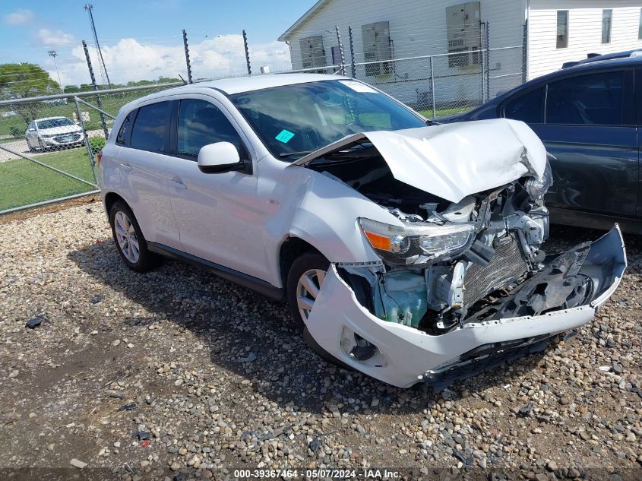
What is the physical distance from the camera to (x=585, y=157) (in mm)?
4375

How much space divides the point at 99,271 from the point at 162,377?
2.69 meters

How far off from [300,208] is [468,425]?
1.55m

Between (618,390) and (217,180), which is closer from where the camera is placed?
(618,390)

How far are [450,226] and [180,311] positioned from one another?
2691mm

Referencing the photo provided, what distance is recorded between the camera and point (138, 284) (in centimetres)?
529

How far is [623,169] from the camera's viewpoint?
13.7 ft

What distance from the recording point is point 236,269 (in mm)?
3941

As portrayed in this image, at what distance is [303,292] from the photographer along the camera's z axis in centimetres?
337

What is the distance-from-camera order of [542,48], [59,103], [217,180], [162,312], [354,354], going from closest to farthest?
[354,354] → [217,180] → [162,312] → [59,103] → [542,48]

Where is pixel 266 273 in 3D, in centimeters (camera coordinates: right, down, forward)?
(-38, 23, 362)

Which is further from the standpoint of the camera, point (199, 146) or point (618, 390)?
point (199, 146)

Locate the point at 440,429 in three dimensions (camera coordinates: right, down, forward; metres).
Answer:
(0.64, 1.02, 2.78)

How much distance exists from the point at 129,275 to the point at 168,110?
1961mm

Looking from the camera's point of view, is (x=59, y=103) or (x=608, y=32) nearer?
(x=59, y=103)

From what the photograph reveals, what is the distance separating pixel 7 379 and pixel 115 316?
100cm

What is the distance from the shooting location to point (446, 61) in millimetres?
20094

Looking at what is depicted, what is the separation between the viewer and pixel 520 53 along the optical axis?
59.4 ft

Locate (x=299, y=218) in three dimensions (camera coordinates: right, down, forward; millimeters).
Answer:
(-129, -133, 3117)

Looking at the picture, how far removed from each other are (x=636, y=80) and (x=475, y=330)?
304 cm

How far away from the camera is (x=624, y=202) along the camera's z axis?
4.21 meters

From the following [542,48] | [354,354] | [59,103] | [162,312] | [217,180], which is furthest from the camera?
[542,48]

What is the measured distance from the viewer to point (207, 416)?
10.2 ft
